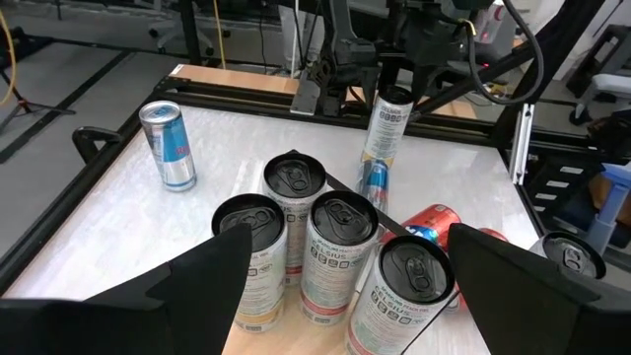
Input: Which gripper side, left or right, should face the dark lid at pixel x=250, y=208 for a sideways push, as the camera sees it?
Output: Left
Input: If the right side of the image is trimmed away right up to the gripper, is the dark lid removed?
Output: No
